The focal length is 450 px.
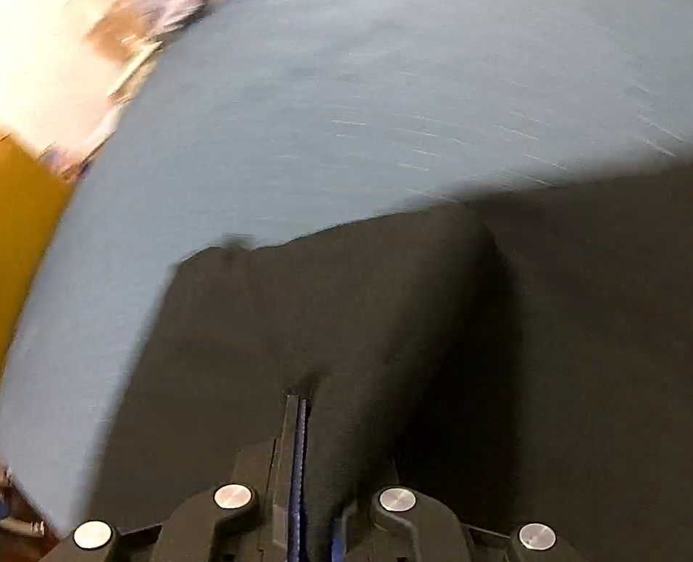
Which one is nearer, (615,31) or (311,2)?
(615,31)

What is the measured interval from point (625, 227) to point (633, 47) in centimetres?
12.6

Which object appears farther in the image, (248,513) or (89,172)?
(89,172)

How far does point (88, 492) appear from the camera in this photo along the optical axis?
333 millimetres

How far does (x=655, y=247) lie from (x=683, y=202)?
26mm

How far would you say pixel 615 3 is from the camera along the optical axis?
0.209m

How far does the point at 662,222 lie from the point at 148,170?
66.8cm

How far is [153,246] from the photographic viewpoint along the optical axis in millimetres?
470

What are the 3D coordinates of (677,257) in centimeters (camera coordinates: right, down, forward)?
(12.8, -1.1, 13.7)

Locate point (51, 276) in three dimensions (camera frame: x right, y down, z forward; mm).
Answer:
(-655, -17, 836)

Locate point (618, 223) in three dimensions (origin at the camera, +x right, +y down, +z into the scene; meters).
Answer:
(0.114, -0.025, 0.161)

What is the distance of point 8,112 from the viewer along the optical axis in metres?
1.563

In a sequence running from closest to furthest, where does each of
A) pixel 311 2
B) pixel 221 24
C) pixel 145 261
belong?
1. pixel 145 261
2. pixel 311 2
3. pixel 221 24

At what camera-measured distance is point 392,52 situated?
0.341 m

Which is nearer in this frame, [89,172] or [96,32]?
[89,172]

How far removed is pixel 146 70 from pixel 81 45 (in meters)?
0.540

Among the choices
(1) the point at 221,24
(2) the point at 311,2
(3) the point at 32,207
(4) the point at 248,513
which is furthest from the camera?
(3) the point at 32,207

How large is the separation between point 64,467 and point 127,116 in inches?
41.24

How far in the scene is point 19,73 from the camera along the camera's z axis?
1590mm

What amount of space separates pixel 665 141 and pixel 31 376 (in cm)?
88.5

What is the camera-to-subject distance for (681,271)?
0.134m

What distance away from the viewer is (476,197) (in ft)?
0.714

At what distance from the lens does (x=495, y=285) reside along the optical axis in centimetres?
18.2
